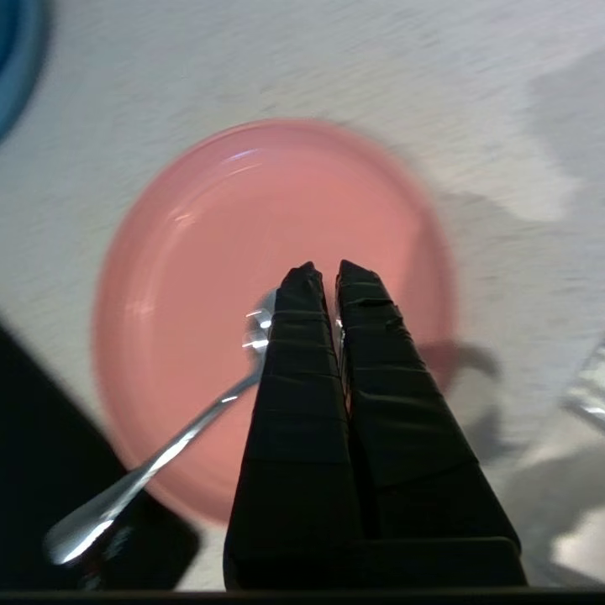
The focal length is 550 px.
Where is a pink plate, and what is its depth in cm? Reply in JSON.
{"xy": [209, 251], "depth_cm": 31.0}
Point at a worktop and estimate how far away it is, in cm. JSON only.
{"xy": [493, 50], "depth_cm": 26.4}
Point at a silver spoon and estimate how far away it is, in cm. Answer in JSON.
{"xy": [158, 457], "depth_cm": 29.6}
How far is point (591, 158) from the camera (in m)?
0.238
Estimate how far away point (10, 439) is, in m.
0.357
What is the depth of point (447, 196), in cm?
26.1
